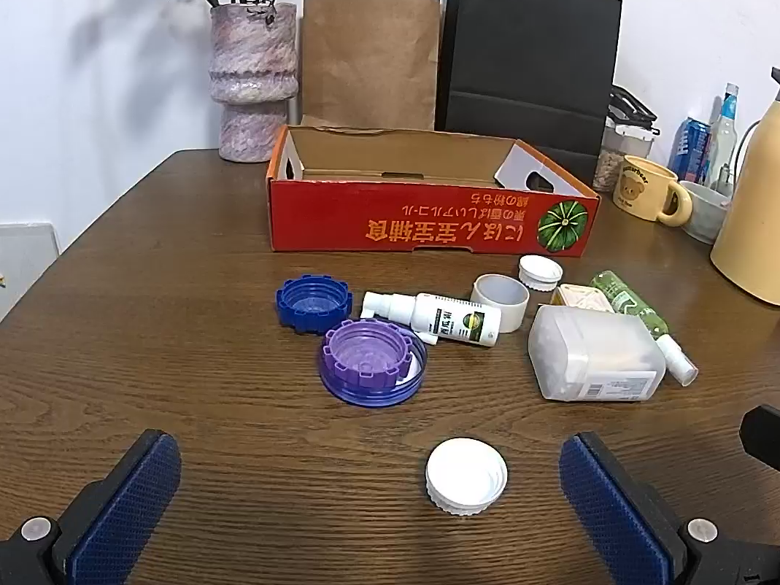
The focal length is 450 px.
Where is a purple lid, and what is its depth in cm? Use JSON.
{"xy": [365, 354], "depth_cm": 27.0}
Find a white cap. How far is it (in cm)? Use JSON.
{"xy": [681, 367], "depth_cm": 27.1}
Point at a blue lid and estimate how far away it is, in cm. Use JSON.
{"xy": [312, 304], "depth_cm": 31.7}
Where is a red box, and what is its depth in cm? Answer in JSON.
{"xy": [341, 189], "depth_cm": 37.2}
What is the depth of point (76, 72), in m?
0.609
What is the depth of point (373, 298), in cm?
31.5
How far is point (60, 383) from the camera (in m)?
0.245
